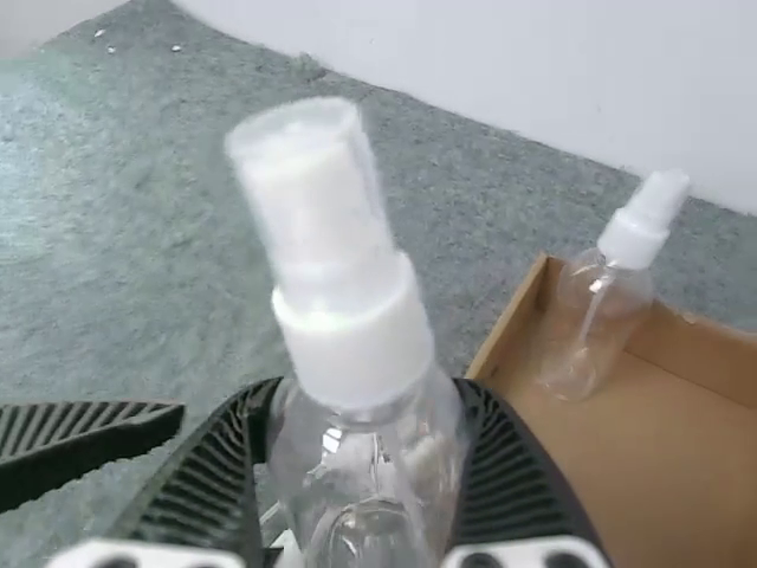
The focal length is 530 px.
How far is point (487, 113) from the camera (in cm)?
60.2
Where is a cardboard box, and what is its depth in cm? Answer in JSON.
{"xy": [655, 454], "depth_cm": 35.2}
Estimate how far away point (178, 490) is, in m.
0.089
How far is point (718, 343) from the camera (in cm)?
35.6
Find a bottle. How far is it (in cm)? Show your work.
Position in the image: (603, 298)
Edge pixels: (577, 257), (651, 304)
Size in pixels = sqrt((651 - 577)^2 + (304 - 257)^2) = 88 px
True size ≈ 5.0 cm
Depth = focal length * true size / size in pixels = 530 * 5.0 / 88 = 30.1 cm
